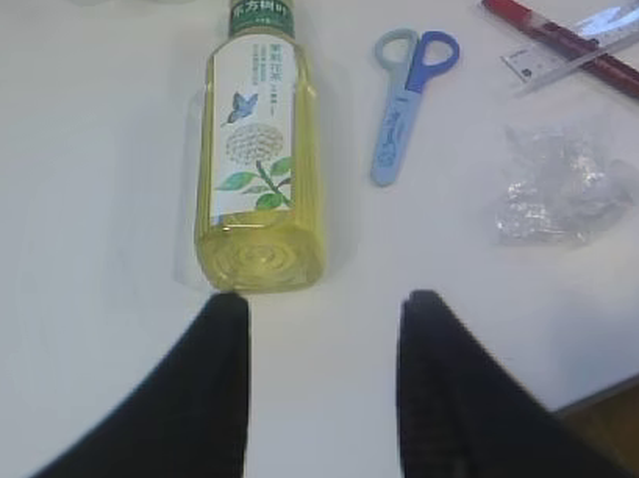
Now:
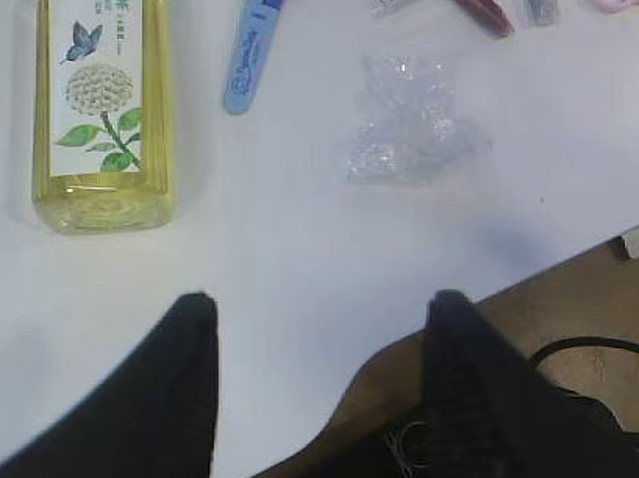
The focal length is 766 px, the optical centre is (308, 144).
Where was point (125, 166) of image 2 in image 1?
[277, 205]
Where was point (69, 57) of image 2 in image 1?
[229, 120]
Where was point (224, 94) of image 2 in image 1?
[371, 169]
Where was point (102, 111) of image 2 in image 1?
[257, 160]
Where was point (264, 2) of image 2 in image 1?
[406, 88]
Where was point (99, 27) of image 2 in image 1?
[255, 95]
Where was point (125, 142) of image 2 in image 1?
[277, 185]
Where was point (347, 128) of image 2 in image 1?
[495, 194]
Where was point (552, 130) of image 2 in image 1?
out of view
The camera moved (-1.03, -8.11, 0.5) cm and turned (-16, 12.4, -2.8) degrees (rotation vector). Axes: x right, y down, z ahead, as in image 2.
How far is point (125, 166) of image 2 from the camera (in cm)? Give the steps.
Match in image 1: (277, 205)
Lens distortion: small
With the camera's turn undone = (277, 205) rotated by (16, -12.4, 2.8) degrees = (106, -19)
Parallax in y = -19 - 166 = -185 px
Pixels from centre = -19 - 144 = -163 px
Depth = (focal length * move down - pixels from centre * move ahead) / parallax = (766 * (-8.11) - (-163) * 0.5) / (-185) = (-6212.26 - (-81.5)) / (-185) = -6130.76 / (-185) = 33.1 cm
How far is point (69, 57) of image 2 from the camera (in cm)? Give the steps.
Match in image 1: (229, 120)
Lens distortion: small
With the camera's turn undone = (229, 120) rotated by (16, -12.4, 2.8) degrees = (52, -118)
Parallax in y = -118 - 57 = -175 px
Pixels from centre = -118 - 144 = -262 px
Depth = (focal length * move down - pixels from centre * move ahead) / parallax = (766 * (-8.11) - (-262) * 0.5) / (-175) = (-6212.26 - (-131)) / (-175) = -6081.26 / (-175) = 34.8 cm
